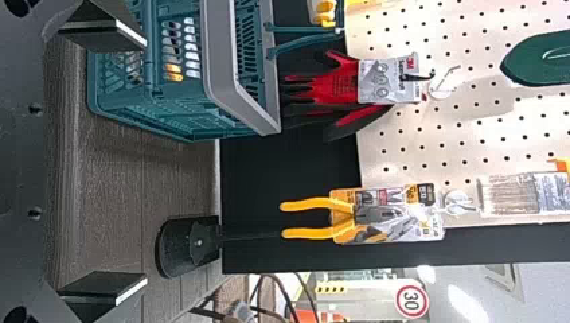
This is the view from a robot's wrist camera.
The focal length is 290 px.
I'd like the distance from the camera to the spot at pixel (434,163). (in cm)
45.7 centimeters.

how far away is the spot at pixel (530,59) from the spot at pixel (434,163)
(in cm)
17.7 centimeters.

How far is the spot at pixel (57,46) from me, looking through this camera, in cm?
25.8 centimeters.

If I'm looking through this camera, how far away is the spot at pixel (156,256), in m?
0.362 meters.

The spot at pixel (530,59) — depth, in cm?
35.6 centimeters.

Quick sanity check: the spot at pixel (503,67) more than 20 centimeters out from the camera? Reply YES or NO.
YES.

